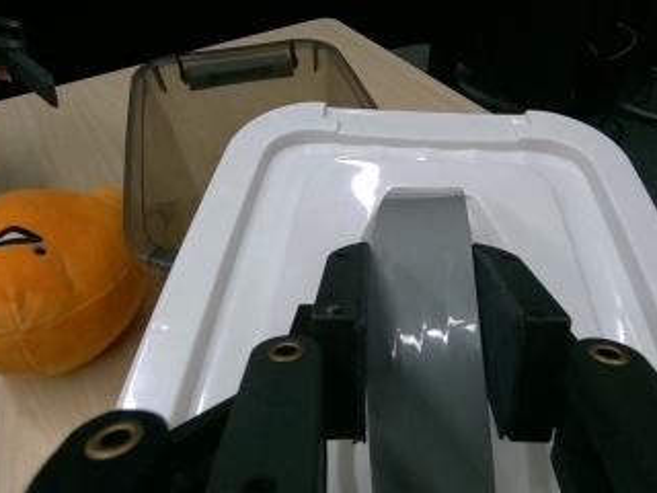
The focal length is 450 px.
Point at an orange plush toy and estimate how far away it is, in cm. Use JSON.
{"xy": [44, 278], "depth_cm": 25.5}
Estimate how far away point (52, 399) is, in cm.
30.1
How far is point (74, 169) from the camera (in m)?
0.466
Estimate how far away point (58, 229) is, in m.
0.275
